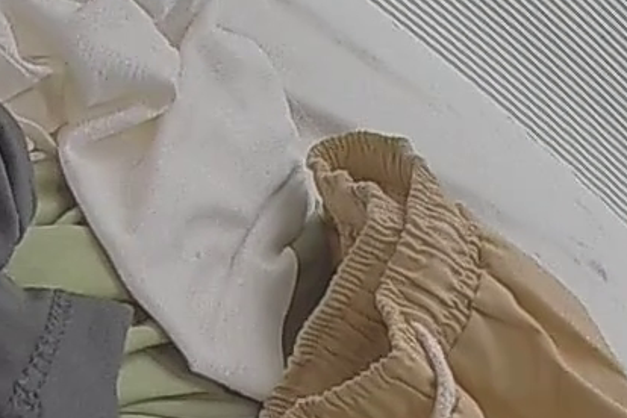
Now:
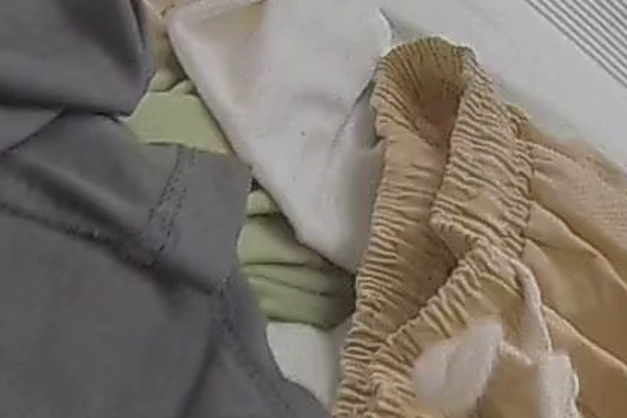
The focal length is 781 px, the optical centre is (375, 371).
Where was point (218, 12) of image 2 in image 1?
[111, 132]
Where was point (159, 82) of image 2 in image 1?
[45, 215]
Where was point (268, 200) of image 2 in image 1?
[158, 332]
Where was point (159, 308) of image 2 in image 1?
out of view
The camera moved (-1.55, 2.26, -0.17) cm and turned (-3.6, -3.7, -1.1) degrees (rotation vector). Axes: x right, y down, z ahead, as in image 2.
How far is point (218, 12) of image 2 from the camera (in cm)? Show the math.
In image 1: (111, 132)
Lens distortion: too large to triangulate
Depth ≈ 22.6 cm
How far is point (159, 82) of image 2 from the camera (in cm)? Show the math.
In image 1: (45, 215)
Lens distortion: too large to triangulate
Depth ≈ 20.7 cm
